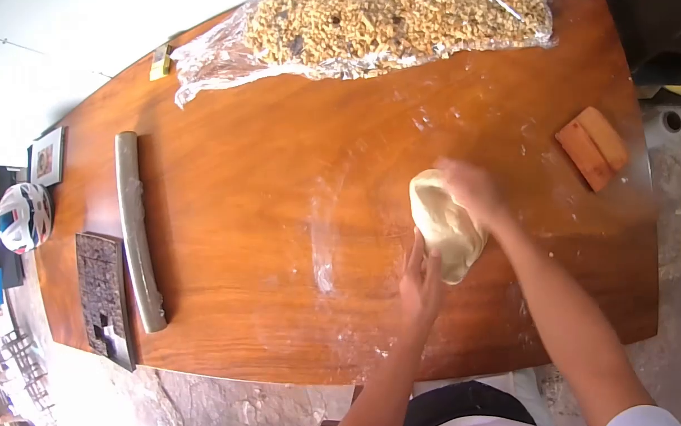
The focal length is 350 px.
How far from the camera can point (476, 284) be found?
58.5 cm

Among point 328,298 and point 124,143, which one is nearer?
point 328,298

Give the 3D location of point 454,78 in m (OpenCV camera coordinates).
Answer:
(0.205, -0.256, 0.589)

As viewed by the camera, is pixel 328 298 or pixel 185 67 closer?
pixel 328 298

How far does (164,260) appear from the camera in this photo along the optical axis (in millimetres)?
833

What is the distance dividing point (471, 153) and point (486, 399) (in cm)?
43.1

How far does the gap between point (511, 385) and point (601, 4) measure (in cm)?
81.5

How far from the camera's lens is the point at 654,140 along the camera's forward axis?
36.76 inches

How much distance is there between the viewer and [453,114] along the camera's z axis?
590 mm

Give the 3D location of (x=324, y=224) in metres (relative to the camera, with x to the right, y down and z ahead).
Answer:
(-0.030, 0.022, 0.670)

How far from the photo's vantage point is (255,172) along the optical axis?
2.381ft

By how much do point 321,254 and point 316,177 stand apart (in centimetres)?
14.9

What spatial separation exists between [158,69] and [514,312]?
1.043 metres

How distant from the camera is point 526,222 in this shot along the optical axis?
1.824 feet

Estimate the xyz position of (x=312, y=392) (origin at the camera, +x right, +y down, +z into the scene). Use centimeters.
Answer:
(-18.1, 89.8, 158.5)

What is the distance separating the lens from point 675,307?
39.53 inches

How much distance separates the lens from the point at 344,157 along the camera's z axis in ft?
2.132

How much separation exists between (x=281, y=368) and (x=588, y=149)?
0.784 metres

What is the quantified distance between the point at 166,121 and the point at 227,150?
0.770 ft

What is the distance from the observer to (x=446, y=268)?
21.36 inches
